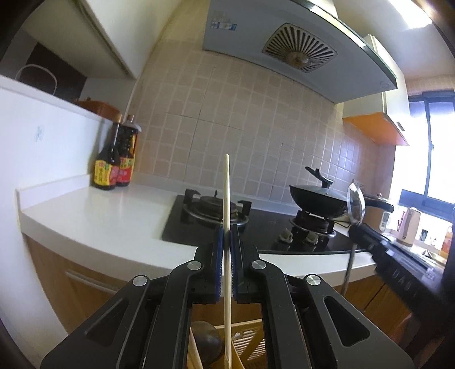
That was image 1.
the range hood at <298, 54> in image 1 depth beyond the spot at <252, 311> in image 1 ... 28.2cm
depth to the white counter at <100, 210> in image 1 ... 34.5cm
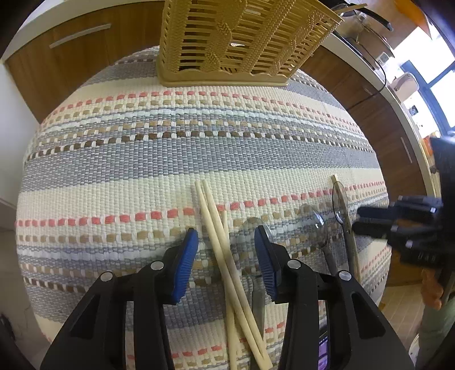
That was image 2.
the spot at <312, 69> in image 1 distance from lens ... 69.3cm
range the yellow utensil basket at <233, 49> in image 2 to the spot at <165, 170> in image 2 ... 13.5cm
